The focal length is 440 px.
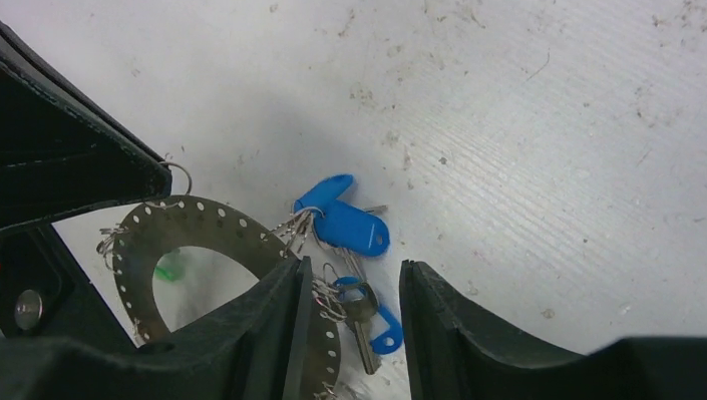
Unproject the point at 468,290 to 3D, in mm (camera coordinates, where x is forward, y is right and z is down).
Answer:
(220, 59, 46)

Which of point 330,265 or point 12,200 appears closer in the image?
point 12,200

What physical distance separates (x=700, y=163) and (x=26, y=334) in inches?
17.37

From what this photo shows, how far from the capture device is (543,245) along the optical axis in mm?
211

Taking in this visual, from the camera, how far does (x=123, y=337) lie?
0.300 meters

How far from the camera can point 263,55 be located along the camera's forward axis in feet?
0.988

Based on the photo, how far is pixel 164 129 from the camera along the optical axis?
0.323 metres

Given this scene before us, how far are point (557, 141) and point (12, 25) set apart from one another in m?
0.497

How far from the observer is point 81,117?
0.153 m

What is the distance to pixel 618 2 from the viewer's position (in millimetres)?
221

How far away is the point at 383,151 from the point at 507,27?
0.316 ft

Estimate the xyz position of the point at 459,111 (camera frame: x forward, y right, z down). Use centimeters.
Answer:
(24.1, 5.9, -4.9)

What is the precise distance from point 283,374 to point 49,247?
0.323 metres

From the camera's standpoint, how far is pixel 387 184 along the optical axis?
249 mm

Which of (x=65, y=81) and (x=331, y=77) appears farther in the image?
(x=331, y=77)

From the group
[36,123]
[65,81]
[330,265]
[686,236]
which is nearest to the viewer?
[36,123]

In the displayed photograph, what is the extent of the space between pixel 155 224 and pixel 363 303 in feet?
0.369

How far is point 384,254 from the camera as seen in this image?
0.792 ft

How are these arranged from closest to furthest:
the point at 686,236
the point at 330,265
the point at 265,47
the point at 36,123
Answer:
1. the point at 36,123
2. the point at 686,236
3. the point at 330,265
4. the point at 265,47

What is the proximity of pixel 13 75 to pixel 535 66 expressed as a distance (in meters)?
0.223

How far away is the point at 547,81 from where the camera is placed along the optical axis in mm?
226

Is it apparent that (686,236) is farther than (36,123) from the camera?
Yes

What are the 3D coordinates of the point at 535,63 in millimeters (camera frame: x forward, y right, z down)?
(231, 97, -72)
